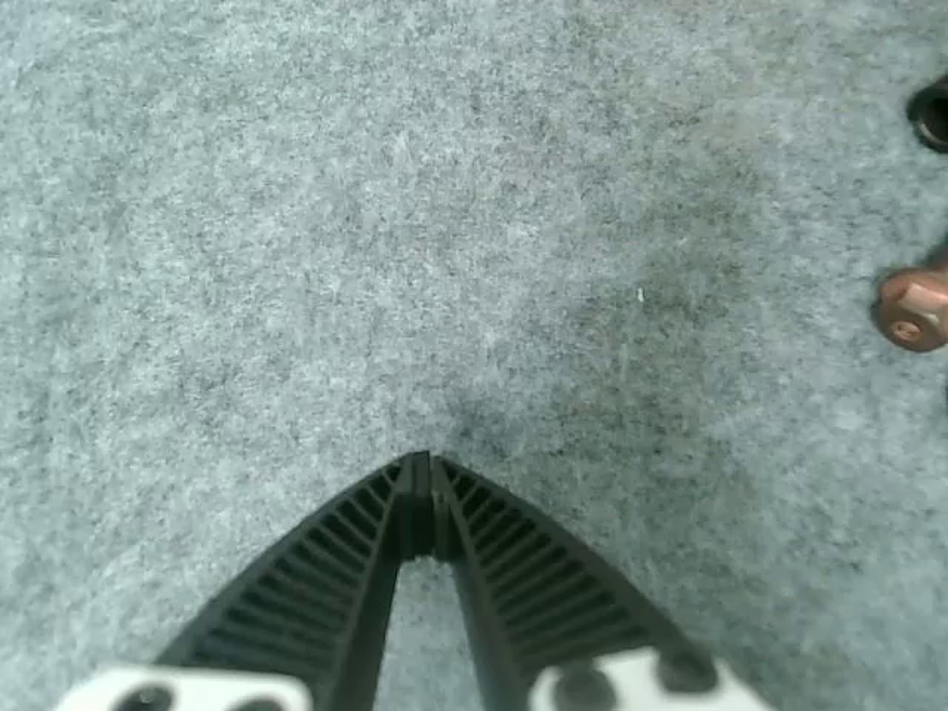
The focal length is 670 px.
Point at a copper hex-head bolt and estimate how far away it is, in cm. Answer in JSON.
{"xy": [910, 311], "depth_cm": 14.9}
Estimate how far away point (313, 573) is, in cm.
9.5
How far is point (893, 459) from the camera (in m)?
0.151
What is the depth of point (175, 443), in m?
0.160
